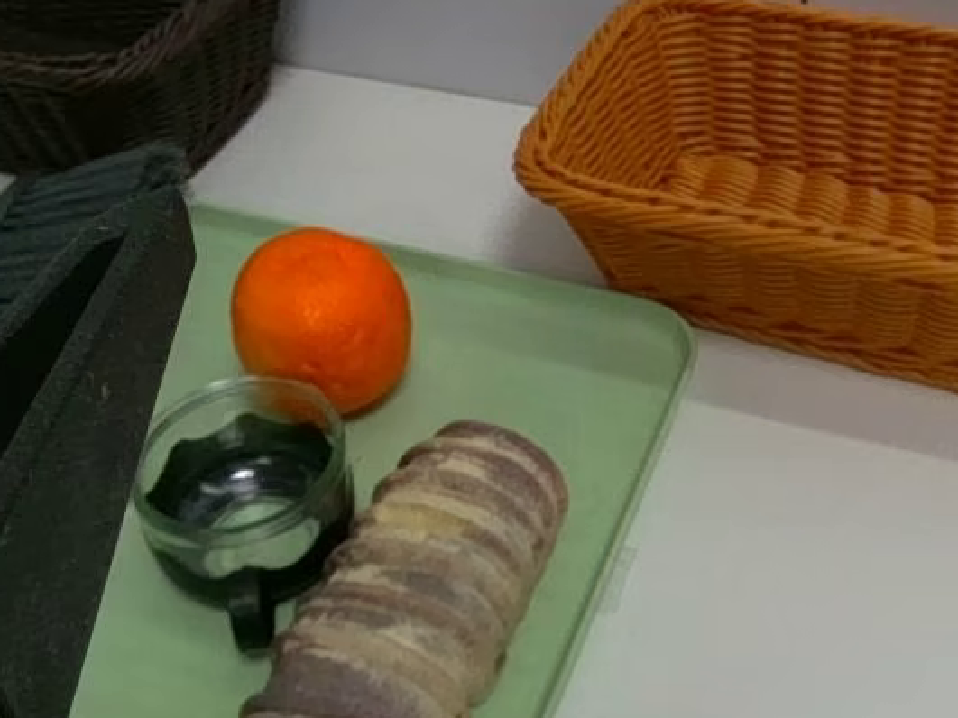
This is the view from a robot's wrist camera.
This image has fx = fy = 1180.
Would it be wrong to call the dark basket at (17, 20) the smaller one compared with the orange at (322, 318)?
Yes.
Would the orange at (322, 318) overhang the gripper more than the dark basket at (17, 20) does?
No.
